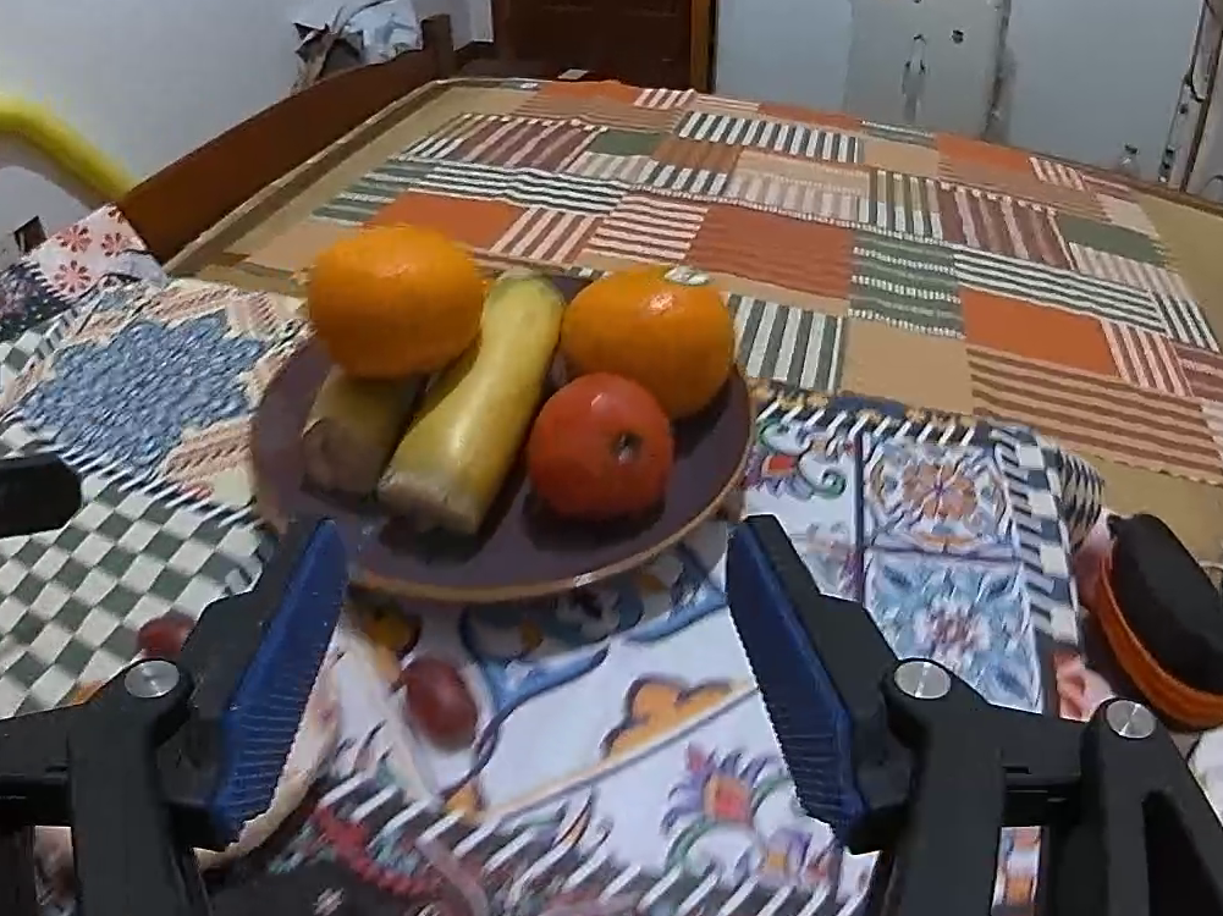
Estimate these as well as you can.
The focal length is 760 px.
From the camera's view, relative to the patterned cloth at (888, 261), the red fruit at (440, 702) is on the left.
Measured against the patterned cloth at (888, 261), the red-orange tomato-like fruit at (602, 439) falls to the left in the image.
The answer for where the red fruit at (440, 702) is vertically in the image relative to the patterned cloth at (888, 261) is down.
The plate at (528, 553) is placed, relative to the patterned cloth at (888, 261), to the left in this shot.
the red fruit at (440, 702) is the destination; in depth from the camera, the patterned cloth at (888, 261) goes closer
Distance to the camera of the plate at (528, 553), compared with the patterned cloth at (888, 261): closer.
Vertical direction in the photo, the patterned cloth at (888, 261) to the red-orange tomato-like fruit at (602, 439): down.
